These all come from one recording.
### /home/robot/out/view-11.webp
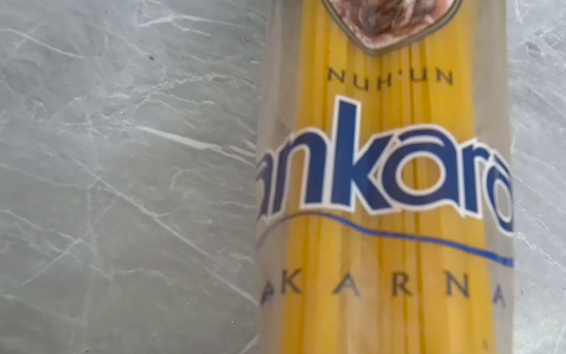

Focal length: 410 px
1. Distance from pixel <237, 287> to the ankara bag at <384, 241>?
4.3 in
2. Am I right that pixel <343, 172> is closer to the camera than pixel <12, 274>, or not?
yes
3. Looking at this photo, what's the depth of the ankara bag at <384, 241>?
2.6 in
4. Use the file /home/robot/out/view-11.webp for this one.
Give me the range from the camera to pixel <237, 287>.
6.5 in
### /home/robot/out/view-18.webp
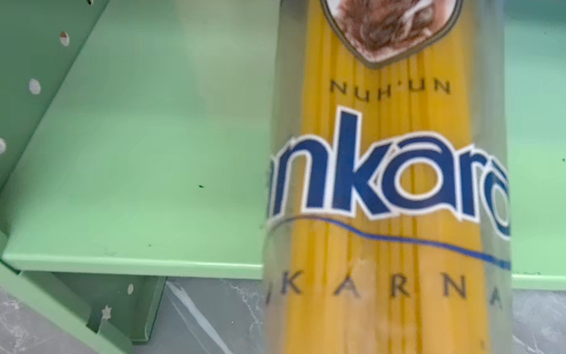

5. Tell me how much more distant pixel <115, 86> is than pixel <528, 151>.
1.6 in
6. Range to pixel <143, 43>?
9.3 in
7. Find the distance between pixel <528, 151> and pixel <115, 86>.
7.6 in
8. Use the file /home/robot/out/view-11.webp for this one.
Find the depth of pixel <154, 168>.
7.1 in
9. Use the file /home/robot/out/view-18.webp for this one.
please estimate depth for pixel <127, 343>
9.9 in
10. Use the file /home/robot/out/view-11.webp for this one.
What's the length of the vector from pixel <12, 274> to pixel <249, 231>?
3.2 in
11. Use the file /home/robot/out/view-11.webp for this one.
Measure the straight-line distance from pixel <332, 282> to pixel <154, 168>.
5.0 in
